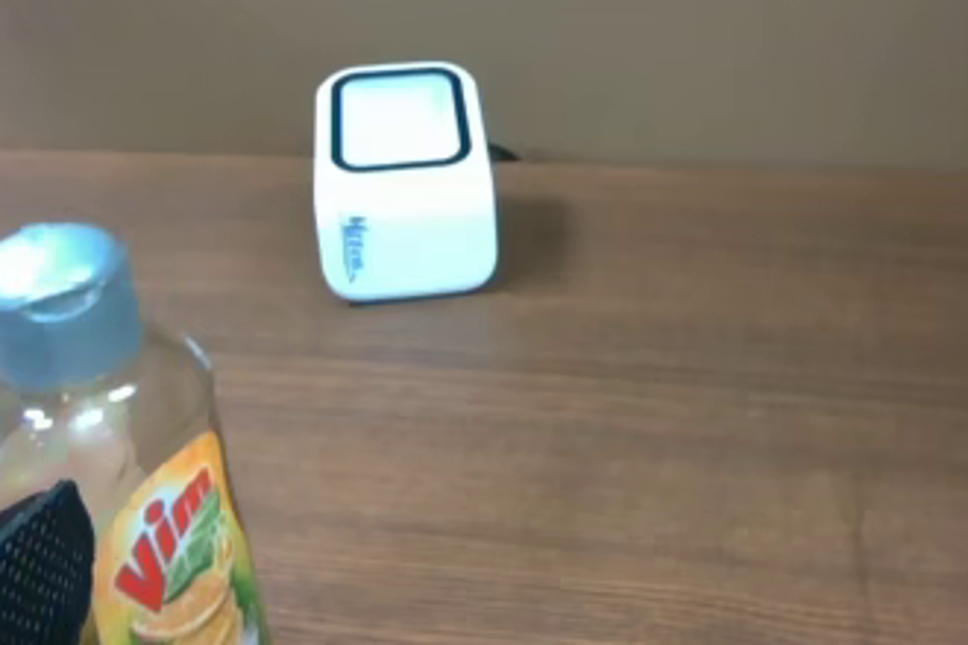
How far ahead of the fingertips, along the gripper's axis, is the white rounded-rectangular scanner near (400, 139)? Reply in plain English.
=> Projected onto the approach axis, the distance from the fingertips to the white rounded-rectangular scanner near (400, 139) comes to 397 mm.
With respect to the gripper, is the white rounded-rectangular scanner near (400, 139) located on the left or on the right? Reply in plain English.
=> With the gripper as reference, the white rounded-rectangular scanner near (400, 139) sits to the left.
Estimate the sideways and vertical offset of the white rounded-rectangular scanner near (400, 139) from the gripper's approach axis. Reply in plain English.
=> The alignment correction needed for the white rounded-rectangular scanner near (400, 139) in gripper coordinates is 82 mm left and 113 mm down.
